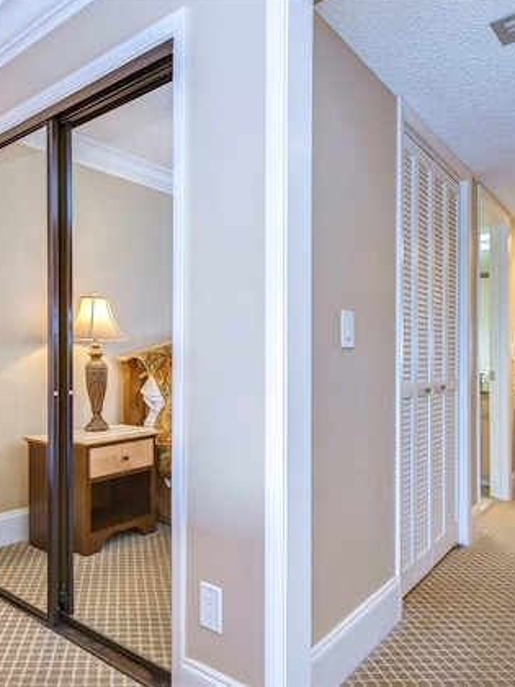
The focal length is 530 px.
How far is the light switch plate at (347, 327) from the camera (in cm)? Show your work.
Endpoints: (347, 310), (347, 349)
Real size ≈ 13.1 cm
Size in the image = 349 - 310 = 39 px
Depth = focal length * real size / size in the image = 530 * 13.1 / 39 = 178.0 cm
